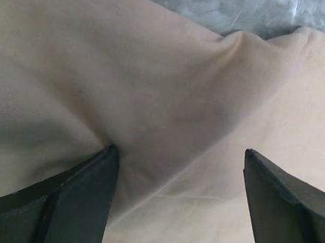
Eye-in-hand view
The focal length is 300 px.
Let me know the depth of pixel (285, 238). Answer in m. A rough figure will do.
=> 0.08 m.
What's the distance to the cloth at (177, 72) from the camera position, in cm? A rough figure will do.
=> 15 cm.
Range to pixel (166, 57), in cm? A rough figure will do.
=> 14 cm.
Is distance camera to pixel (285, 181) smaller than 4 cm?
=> No.
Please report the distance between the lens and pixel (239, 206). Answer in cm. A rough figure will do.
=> 21 cm.
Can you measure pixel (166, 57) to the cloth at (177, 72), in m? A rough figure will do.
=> 0.01 m.
